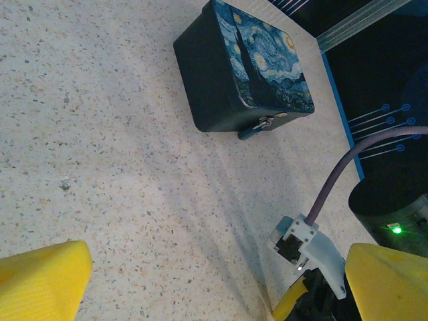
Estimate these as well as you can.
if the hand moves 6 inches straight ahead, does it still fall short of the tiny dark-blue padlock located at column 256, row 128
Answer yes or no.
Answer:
Yes
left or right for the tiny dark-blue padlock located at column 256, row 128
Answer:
Confirmed: right.
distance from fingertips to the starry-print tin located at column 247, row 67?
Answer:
Around 9.2 inches, I'd say.
